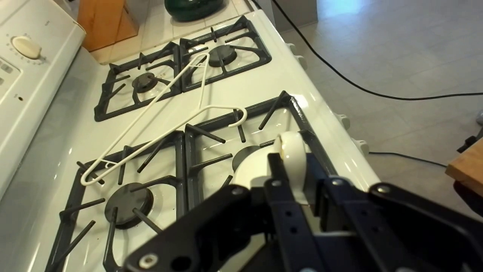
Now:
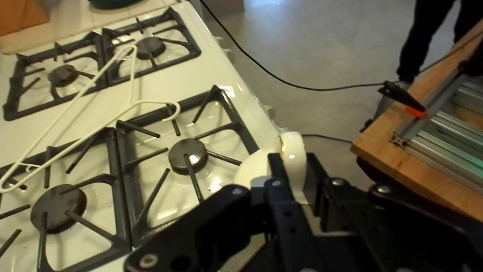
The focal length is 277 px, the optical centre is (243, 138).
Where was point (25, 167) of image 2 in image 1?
[104, 163]
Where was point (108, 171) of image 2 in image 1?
[174, 173]
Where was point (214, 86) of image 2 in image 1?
[283, 92]
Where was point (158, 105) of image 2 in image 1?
[225, 111]
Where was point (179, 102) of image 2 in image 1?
[247, 108]
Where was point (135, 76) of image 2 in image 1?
[206, 82]
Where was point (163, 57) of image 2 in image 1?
[234, 64]
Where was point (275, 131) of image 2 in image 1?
[349, 142]
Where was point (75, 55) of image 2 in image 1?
[156, 64]
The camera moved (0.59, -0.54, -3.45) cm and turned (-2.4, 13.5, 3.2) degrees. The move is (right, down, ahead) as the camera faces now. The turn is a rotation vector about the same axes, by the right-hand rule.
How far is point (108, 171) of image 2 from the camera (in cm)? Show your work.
Match in image 1: (174, 173)
Lens distortion: small
With the camera's turn undone = (174, 173) rotated by (2.4, -13.5, -3.2) degrees = (101, 170)
Parallax in x = 101 − 108 = -7 px, too small to triangulate
Depth by eye ≈ 51.7 cm
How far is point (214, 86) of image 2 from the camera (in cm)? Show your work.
Match in image 1: (283, 92)
Lens distortion: small
With the camera's turn undone = (283, 92) rotated by (2.4, -13.5, -3.2) degrees = (214, 80)
Parallax in y = 80 − 86 = -6 px, too small to triangulate
Depth by eye ≈ 58.5 cm
